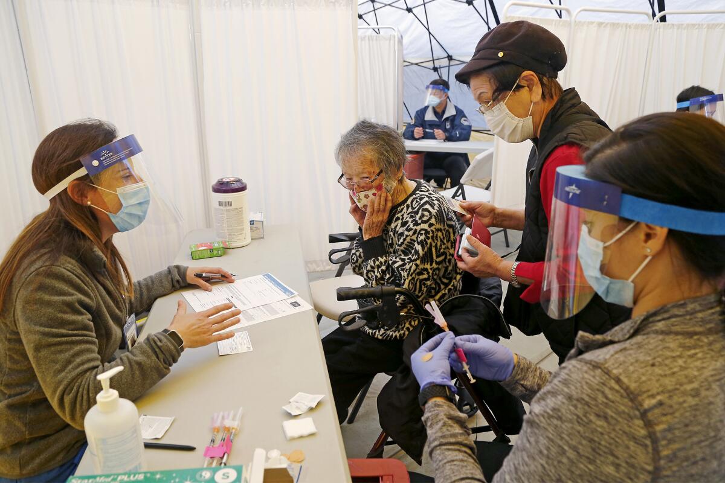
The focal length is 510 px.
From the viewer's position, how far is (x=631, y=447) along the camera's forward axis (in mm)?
731

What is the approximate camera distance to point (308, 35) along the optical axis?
311cm

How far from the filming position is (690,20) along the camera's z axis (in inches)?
253

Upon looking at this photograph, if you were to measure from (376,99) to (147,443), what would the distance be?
6089mm

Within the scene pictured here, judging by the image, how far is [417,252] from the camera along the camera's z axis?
1854 mm

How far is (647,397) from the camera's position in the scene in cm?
73

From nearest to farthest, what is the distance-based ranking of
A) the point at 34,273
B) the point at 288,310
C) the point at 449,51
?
the point at 34,273 → the point at 288,310 → the point at 449,51

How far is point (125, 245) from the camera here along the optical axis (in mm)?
3027

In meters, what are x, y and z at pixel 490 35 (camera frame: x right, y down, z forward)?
(0.44, -0.70, 1.74)

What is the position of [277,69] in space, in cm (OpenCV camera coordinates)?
(-52, -106, 314)

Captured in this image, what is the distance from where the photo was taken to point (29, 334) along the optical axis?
1.17 metres

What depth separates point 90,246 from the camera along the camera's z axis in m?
1.39

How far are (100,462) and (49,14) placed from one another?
266cm

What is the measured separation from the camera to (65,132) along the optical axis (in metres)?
1.38

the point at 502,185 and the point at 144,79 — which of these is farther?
the point at 502,185

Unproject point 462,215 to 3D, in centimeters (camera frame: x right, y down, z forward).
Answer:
(44, -11, 224)

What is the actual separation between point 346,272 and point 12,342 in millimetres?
2916

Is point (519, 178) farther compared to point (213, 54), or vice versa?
point (519, 178)

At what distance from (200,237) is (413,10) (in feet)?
21.3

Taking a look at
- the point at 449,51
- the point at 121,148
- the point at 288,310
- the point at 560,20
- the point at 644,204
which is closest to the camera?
the point at 644,204

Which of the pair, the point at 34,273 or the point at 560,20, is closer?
the point at 34,273

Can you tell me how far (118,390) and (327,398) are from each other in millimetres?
501

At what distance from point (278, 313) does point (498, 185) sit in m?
2.78
